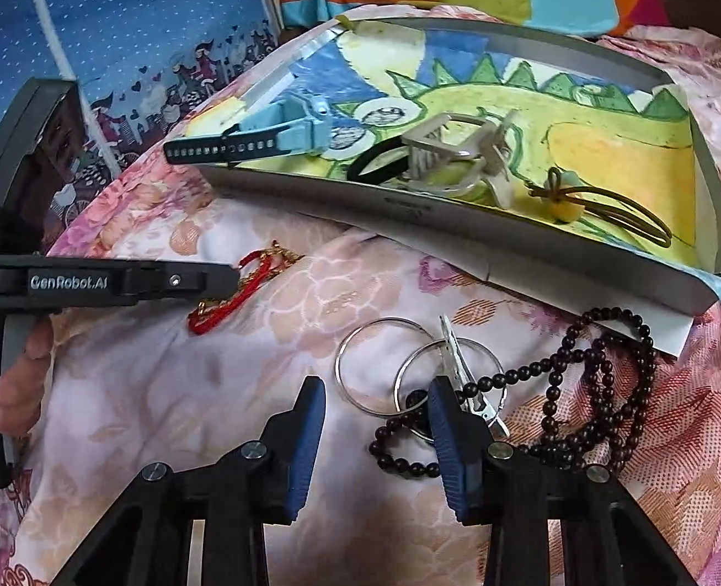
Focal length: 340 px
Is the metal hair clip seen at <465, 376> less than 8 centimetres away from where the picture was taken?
no
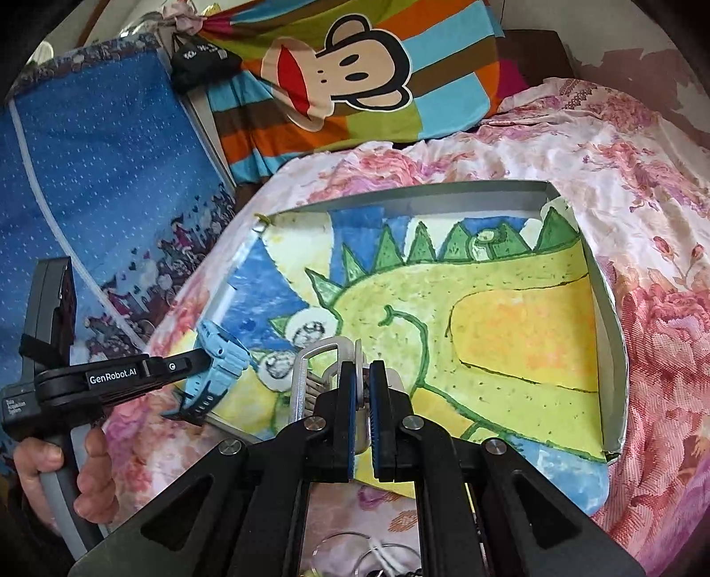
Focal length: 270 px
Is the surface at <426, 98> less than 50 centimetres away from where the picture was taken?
no
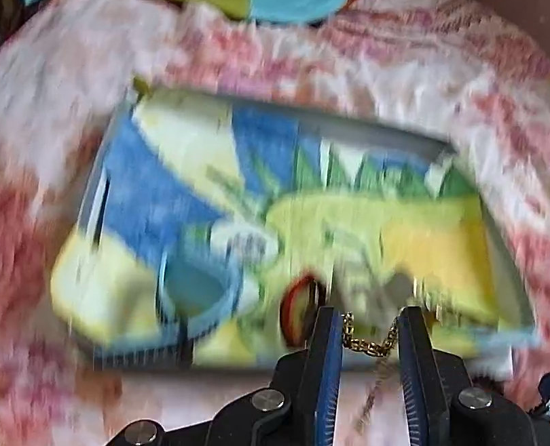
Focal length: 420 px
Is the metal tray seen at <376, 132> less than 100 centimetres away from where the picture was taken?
yes
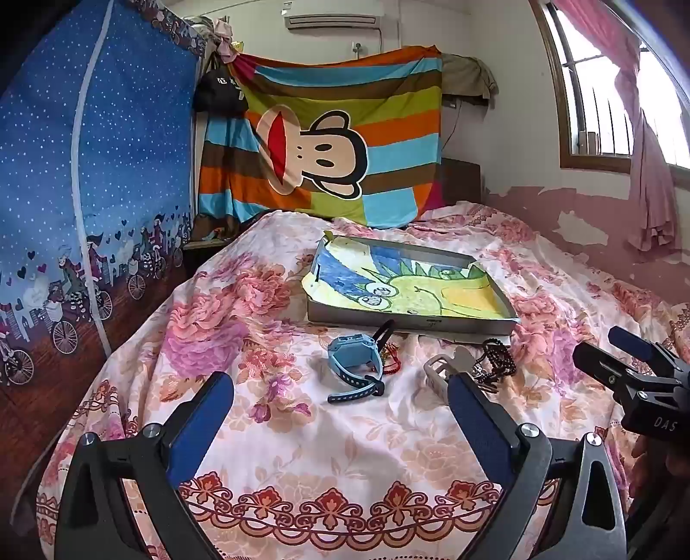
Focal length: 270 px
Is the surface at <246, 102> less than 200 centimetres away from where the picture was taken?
yes
